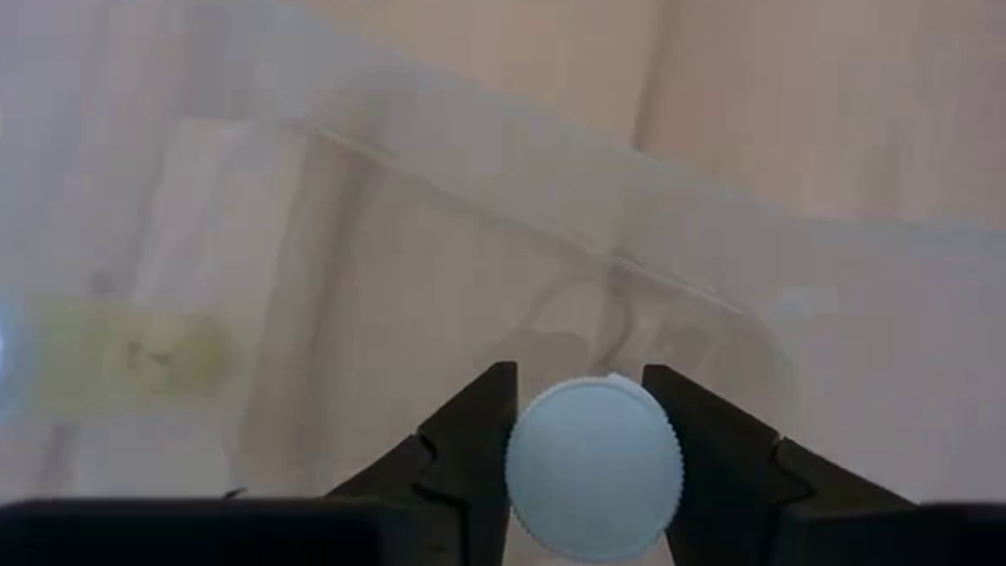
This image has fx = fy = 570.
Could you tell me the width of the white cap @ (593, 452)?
I'd estimate 2.5 cm.
